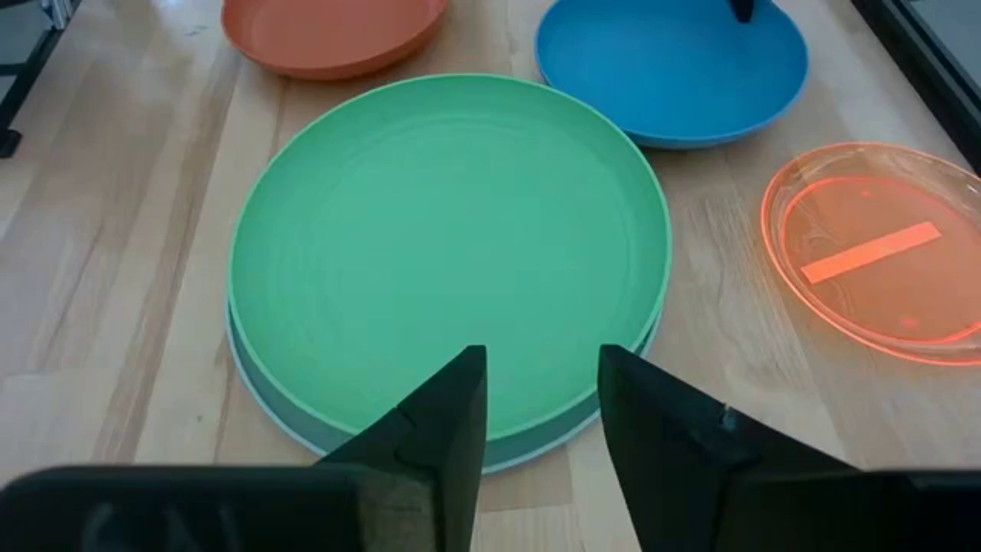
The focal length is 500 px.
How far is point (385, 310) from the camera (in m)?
0.286
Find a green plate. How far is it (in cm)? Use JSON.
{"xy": [454, 224], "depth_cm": 31.5}
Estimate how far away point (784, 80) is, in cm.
35.0
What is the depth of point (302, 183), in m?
0.325
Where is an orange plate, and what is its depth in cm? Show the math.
Pixel: (311, 39)
Edge pixels: (230, 39), (426, 39)
Span in the image = 426 - 230 = 196 px
Actual span ≈ 16.3 cm
Distance = focal length × actual span / span in the image = 500 × 16.3 / 196 = 41.6 cm
